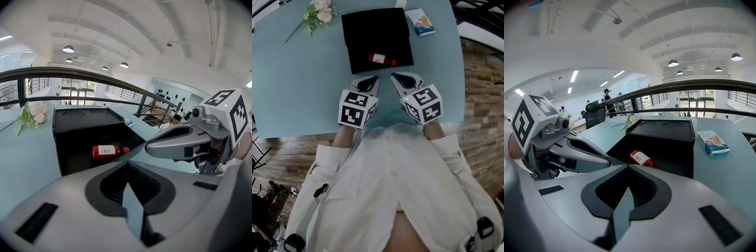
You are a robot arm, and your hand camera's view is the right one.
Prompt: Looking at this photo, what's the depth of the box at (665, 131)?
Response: Looks like 0.8 feet.

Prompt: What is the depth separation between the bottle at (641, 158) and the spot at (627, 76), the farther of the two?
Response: The gap is 14.0 feet.

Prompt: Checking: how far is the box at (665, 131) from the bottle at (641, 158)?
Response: That's roughly 0.4 feet.

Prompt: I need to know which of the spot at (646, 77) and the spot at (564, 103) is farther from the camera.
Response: The spot at (646, 77) sits farther back.

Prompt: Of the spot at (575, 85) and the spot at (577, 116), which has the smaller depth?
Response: I'd say the spot at (575, 85).

